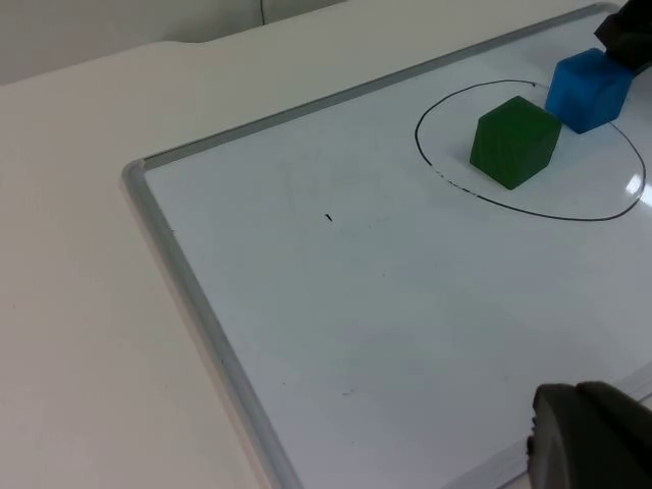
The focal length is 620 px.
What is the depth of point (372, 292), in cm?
47.4
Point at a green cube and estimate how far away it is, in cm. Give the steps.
Position in the image: (513, 144)
Opposite edges: (490, 176), (537, 106)
Span in the image = √((537 − 490)² + (176 − 106)²) = 84 px
True span ≈ 6.9 cm
Depth = focal length × true span / span in the image = 620 × 6.9 / 84 = 50.9 cm
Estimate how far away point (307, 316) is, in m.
0.461
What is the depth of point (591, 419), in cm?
10.1
